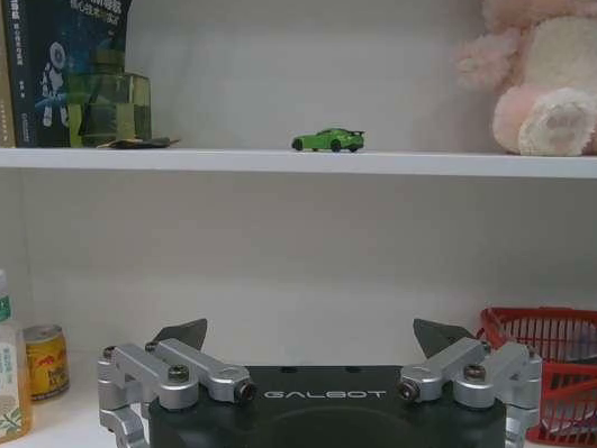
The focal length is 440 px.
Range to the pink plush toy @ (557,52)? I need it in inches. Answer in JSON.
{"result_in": 19.0}
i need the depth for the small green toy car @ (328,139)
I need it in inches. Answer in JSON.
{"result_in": 18.3}
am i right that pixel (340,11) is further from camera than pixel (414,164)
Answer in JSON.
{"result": true}
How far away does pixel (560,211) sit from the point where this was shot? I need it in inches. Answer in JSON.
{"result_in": 25.3}
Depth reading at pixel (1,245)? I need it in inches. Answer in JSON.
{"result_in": 25.5}
